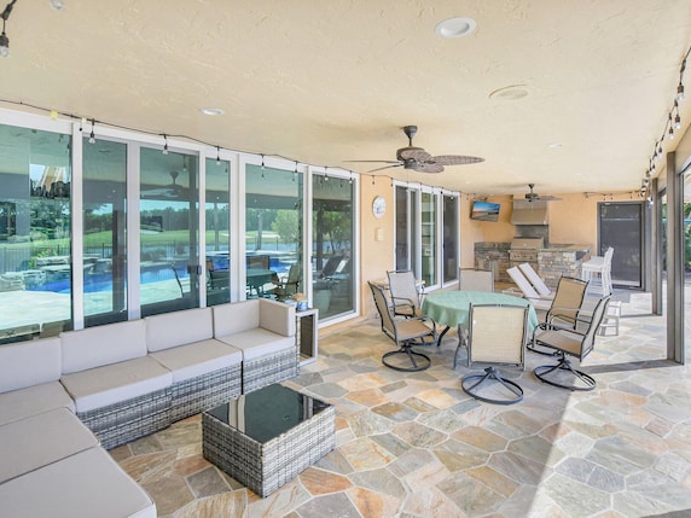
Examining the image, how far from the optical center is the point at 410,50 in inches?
82.8

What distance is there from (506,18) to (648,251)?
9.67 meters

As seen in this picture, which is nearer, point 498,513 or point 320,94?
point 498,513

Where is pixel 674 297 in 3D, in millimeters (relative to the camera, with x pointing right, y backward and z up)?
(3965, -4546, -465)

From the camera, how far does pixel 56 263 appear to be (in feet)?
11.6

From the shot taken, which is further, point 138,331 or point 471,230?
point 471,230

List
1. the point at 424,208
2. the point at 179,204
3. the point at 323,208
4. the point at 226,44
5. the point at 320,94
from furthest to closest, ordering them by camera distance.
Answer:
the point at 424,208, the point at 323,208, the point at 179,204, the point at 320,94, the point at 226,44

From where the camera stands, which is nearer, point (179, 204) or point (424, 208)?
point (179, 204)

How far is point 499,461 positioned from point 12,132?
4532 mm

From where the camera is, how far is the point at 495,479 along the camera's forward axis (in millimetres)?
2448

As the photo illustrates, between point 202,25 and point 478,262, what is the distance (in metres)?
10.0

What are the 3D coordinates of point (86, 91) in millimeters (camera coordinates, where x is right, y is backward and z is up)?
(-1781, -2746, 1157)

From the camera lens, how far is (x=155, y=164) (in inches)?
162

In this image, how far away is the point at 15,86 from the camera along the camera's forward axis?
2.66 m

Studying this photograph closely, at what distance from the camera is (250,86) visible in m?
2.64

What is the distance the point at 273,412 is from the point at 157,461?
0.86 metres

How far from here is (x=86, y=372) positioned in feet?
10.2

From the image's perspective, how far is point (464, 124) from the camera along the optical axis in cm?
354

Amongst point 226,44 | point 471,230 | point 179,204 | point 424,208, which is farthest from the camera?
point 471,230

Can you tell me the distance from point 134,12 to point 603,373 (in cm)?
503

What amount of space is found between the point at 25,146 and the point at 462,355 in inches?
192

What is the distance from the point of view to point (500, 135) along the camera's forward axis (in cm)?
397

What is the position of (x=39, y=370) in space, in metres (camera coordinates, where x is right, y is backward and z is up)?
(-2.23, -2.91, -0.81)
